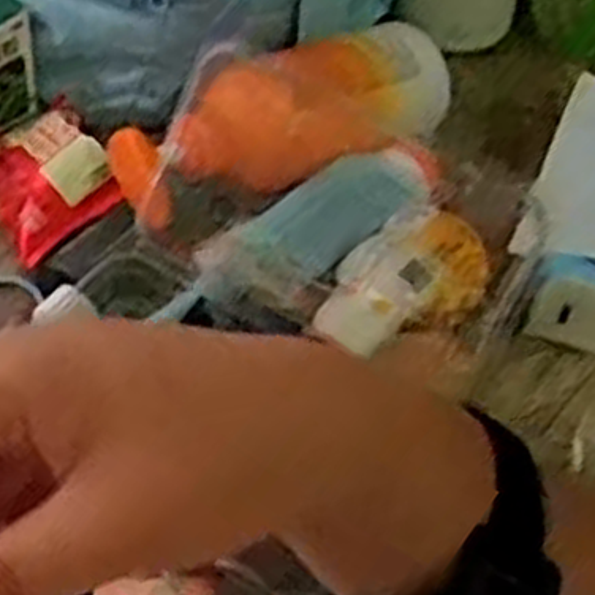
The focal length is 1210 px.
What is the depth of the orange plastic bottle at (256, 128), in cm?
64.3
